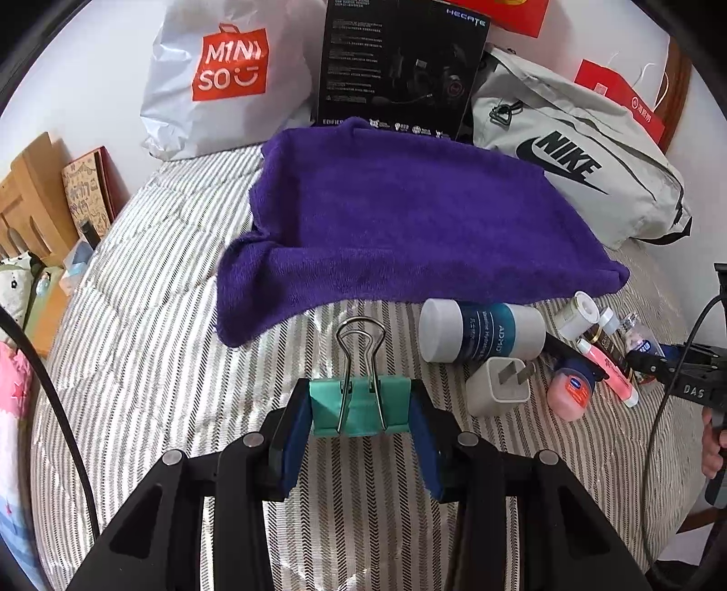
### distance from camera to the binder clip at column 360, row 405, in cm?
Looks like 10.8 cm.

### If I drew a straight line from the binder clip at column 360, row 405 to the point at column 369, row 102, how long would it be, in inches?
Roughly 14.9 in in a straight line.

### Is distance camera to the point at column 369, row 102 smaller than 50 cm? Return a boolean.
true

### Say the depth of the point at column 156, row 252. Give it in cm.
The point at column 156, row 252 sits about 18.7 cm away.

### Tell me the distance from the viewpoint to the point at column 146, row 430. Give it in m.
Depth: 0.116 m.

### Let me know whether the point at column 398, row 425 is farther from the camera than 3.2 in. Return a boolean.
true

